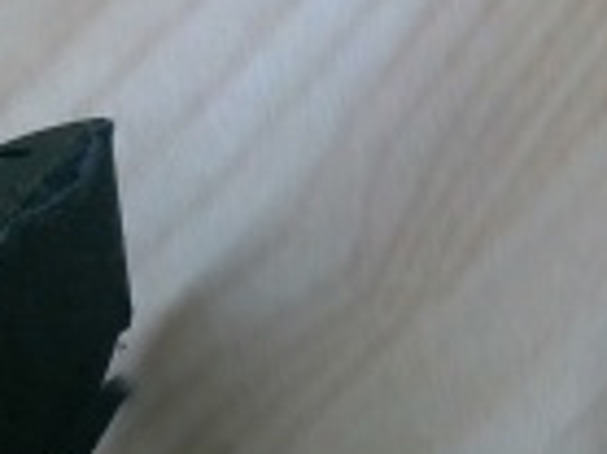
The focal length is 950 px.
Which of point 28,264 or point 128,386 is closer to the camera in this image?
point 28,264

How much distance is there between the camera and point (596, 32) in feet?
0.40

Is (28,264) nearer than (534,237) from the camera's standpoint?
Yes

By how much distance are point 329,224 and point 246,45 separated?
2.7 cm

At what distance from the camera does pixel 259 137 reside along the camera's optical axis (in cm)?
11.9

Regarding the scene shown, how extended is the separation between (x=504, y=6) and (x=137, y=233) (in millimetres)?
56

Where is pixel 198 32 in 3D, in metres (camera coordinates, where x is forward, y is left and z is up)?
(0.125, 0.013, 0.025)

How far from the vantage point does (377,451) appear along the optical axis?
104 mm

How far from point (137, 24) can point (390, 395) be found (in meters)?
0.06

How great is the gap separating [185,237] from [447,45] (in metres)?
0.04

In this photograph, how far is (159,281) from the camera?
0.11 metres

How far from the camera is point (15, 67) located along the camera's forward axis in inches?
4.91

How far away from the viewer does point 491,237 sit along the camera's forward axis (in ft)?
0.37

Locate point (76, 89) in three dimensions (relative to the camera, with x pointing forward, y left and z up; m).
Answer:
(0.123, 0.028, 0.017)

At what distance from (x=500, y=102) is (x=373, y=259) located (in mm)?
27

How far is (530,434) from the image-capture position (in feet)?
0.34

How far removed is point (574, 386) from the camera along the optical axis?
0.10 m

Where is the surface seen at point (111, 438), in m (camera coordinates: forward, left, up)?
(0.107, 0.021, -0.023)

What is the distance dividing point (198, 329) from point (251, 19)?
42 millimetres

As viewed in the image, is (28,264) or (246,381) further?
(246,381)

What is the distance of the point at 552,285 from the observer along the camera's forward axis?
0.11 m
